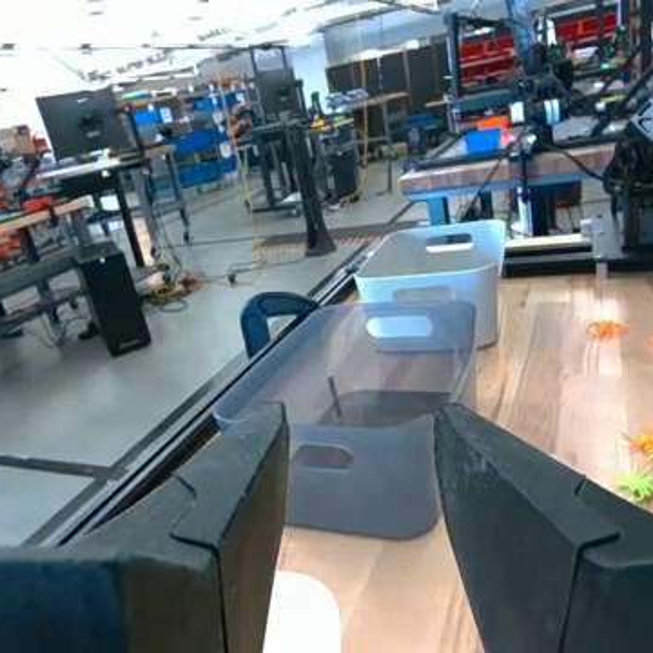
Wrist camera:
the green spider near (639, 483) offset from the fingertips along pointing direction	202 mm
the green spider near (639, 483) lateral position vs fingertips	right 184 mm
